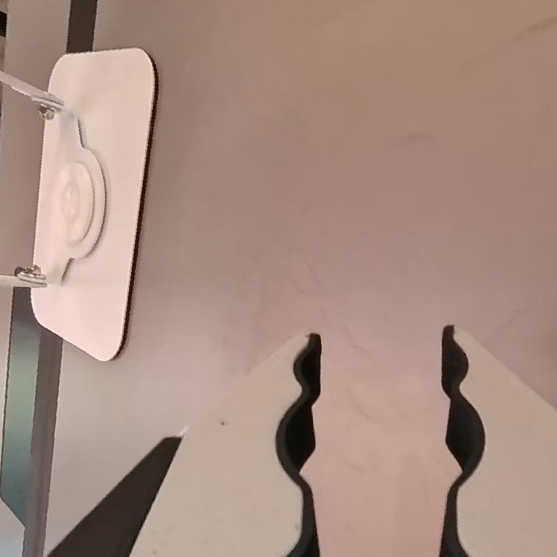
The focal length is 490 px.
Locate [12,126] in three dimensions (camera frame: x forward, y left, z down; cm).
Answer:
(58.6, 24.4, -13.3)

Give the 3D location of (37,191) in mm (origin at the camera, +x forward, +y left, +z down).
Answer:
(535, 210, -67)

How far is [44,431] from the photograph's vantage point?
0.500m

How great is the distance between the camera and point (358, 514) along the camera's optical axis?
0.733ft

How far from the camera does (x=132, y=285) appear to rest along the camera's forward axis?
0.401 metres

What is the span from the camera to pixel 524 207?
187 mm

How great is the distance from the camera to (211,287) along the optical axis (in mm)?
331

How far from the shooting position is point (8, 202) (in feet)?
1.924

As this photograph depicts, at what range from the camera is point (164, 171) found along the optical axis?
38.1 cm

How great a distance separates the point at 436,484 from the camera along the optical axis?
0.639 ft

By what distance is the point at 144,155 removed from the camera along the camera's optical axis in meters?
0.395
